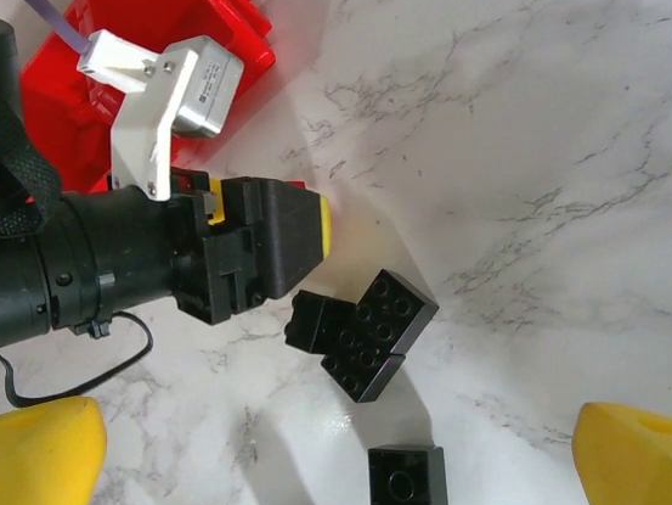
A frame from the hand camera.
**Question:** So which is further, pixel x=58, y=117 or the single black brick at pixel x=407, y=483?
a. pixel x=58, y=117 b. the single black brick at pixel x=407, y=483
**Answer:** a

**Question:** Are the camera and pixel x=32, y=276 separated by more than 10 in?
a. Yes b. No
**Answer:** b

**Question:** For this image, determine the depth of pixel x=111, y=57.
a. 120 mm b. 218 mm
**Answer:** b

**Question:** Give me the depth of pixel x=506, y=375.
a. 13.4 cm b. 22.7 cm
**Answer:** b

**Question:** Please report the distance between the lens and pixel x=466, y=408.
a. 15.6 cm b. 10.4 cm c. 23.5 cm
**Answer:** c

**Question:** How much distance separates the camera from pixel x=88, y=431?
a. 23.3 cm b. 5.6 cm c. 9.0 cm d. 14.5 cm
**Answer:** c

